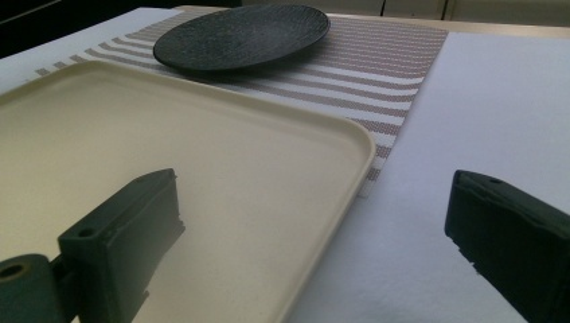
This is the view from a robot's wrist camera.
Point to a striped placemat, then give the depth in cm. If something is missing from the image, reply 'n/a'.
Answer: (391, 74), 27 cm
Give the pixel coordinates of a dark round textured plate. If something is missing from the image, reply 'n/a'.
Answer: (243, 32)
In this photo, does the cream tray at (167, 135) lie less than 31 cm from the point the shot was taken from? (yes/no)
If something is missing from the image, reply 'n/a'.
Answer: Yes.
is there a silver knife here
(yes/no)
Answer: No.
